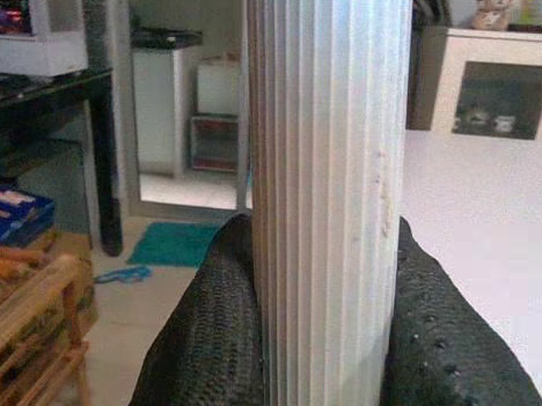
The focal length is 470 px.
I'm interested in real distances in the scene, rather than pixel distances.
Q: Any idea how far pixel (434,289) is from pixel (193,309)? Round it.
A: About 4 cm
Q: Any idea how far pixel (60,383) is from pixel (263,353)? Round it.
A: About 95 cm
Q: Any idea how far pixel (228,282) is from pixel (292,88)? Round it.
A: About 3 cm
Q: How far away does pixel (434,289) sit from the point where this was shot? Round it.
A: About 7 cm
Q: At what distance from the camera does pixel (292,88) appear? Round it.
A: About 6 cm
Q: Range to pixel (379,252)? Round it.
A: About 6 cm
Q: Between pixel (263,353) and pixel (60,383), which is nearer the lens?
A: Pixel (263,353)
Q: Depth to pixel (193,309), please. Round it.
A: About 6 cm
